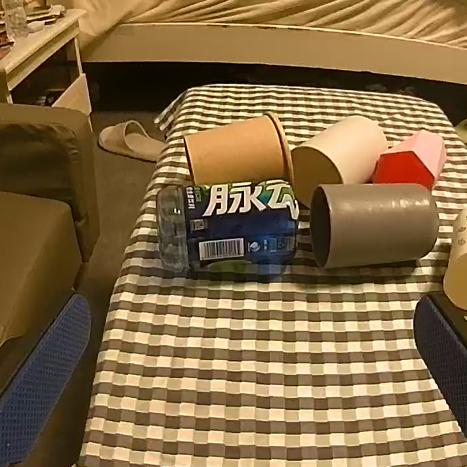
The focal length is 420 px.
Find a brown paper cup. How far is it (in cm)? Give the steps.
Location: (236, 150)
Opposite edges: (188, 164), (287, 146)
Apparent size = √((287 − 188)² + (164 − 146)²) = 101 px
Actual size ≈ 8.9 cm
Distance from the camera = focal length × actual size ÷ apparent size = 420 × 8.9 ÷ 101 = 37.0 cm
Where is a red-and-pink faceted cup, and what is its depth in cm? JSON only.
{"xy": [409, 160], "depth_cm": 38.6}
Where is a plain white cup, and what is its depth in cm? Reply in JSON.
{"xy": [338, 153], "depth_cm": 37.9}
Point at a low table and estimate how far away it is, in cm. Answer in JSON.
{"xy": [267, 394], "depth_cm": 26.0}
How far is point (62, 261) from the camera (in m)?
0.711
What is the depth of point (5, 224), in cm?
65.2
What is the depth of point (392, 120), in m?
0.559
